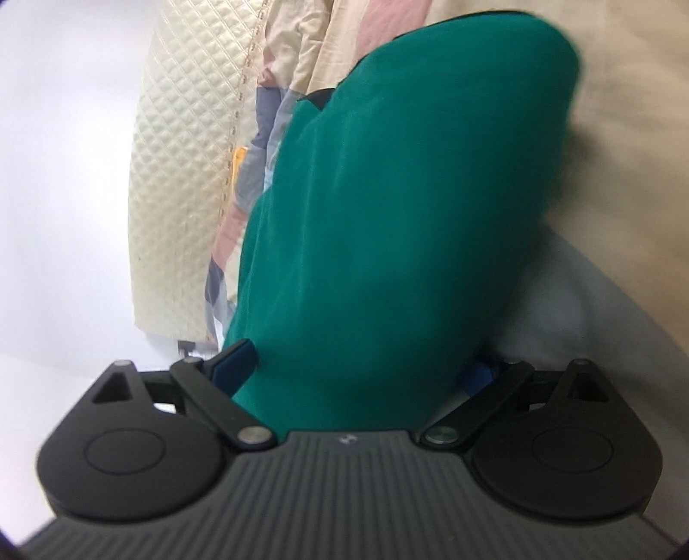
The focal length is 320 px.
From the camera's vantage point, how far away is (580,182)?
8.4 centimetres

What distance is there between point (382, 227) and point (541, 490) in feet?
0.26

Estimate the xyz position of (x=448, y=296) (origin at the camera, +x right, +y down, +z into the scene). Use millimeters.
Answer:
(29, 9, 93)

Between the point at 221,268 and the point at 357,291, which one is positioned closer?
the point at 357,291

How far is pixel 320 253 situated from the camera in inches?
4.39

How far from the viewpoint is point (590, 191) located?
8.0cm

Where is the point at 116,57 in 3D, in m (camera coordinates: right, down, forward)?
(-0.854, -0.760, 0.731)

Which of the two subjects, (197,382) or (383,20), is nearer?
(197,382)

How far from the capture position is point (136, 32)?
27.91 inches

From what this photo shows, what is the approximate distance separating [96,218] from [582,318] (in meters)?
1.44

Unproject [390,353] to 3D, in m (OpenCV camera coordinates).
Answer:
(0.013, 0.028, 0.100)

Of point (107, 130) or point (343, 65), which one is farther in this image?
point (107, 130)

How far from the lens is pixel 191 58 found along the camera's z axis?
751mm

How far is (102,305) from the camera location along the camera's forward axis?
1.15 meters

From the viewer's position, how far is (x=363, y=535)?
0.111 feet

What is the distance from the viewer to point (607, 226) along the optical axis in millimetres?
75

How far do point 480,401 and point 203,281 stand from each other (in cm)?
120.6

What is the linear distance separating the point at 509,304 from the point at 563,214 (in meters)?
0.04

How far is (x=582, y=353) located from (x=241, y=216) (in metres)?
0.72

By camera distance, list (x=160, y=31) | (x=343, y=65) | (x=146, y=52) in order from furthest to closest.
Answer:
(x=146, y=52)
(x=160, y=31)
(x=343, y=65)

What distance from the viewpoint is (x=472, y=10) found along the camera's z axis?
127mm

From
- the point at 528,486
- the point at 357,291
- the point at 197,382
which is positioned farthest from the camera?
the point at 357,291

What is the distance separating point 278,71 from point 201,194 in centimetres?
56.6
